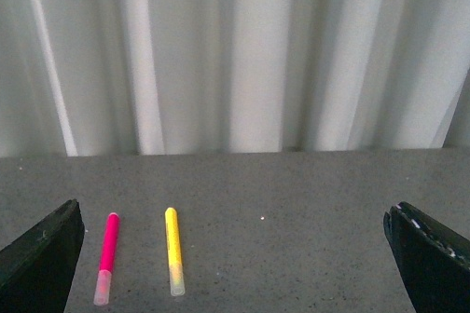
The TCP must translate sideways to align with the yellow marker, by 3.8 cm left.
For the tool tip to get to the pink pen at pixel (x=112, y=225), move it 12.3 cm left, 28.5 cm down and 28.5 cm forward.
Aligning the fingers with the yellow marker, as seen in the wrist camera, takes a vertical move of 28.6 cm down.
